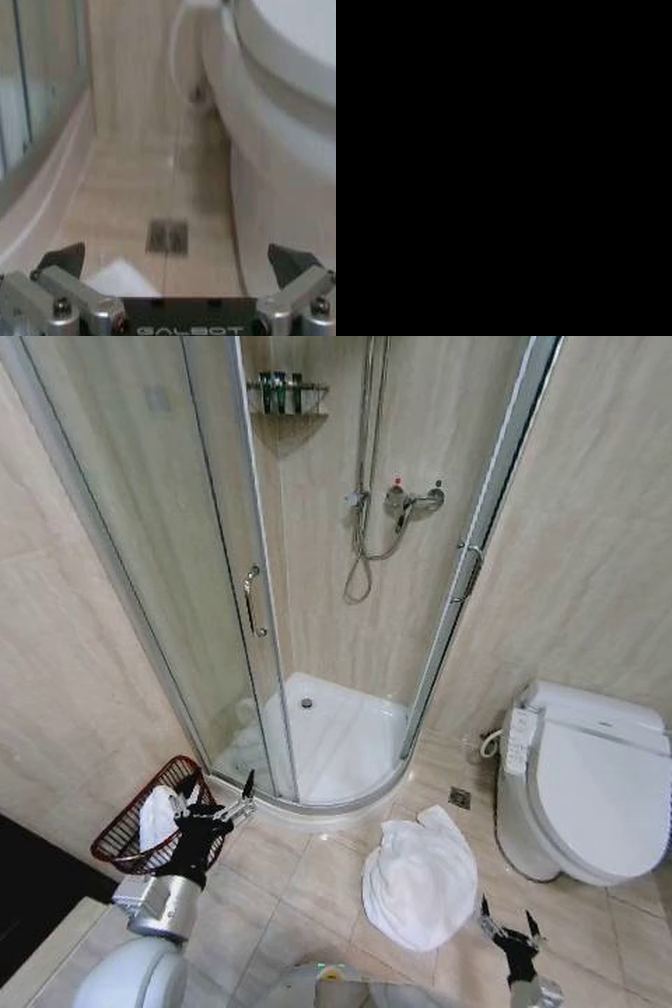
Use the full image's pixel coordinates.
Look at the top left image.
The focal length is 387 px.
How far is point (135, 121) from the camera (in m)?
1.102
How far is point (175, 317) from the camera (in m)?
0.127
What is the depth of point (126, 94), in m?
1.077
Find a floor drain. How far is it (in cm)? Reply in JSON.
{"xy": [167, 237], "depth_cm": 91.8}
